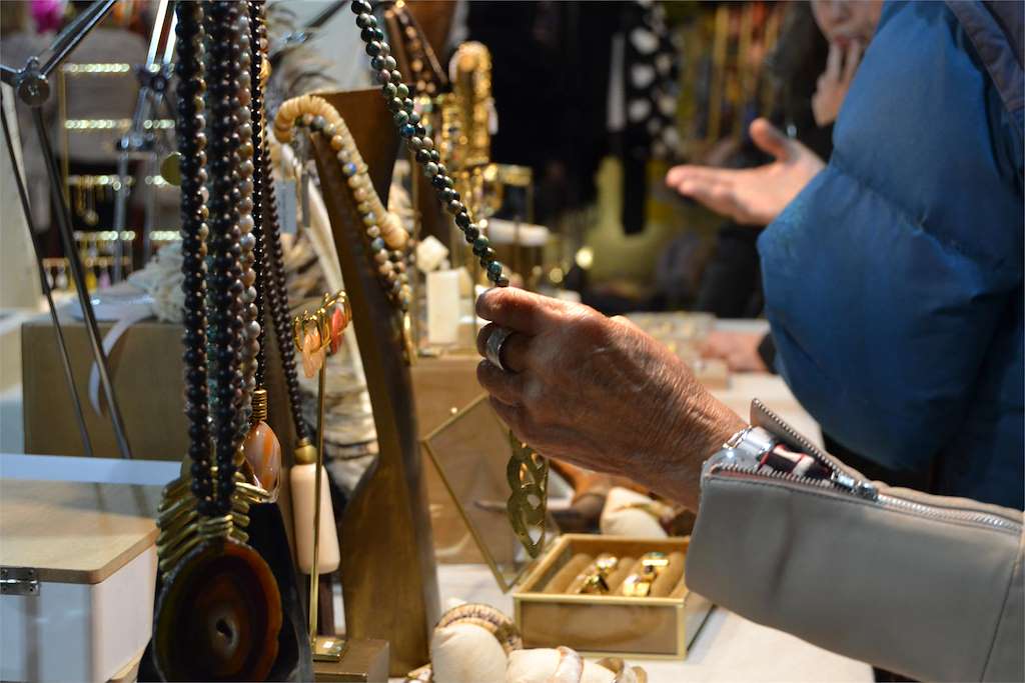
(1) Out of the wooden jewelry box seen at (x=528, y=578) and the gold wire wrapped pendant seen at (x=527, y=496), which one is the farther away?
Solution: In terms of distance to the camera, between the wooden jewelry box seen at (x=528, y=578) and the gold wire wrapped pendant seen at (x=527, y=496) the larger belongs to the wooden jewelry box.
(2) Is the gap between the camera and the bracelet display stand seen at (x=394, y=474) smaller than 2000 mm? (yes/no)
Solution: Yes.
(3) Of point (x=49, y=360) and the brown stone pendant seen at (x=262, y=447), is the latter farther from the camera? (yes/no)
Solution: No.
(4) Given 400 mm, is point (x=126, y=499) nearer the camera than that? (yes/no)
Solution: No.
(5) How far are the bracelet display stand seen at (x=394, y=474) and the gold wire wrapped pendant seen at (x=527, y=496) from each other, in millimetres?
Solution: As the crow flies, the bracelet display stand seen at (x=394, y=474) to the gold wire wrapped pendant seen at (x=527, y=496) is 135 mm.
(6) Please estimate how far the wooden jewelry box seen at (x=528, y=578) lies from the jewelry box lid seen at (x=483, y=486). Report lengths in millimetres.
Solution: The segment joining the wooden jewelry box seen at (x=528, y=578) and the jewelry box lid seen at (x=483, y=486) has a length of 68 mm.
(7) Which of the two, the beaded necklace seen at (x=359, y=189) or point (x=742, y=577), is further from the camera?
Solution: Between the beaded necklace seen at (x=359, y=189) and point (x=742, y=577), the greater distance from the camera belongs to the beaded necklace seen at (x=359, y=189).
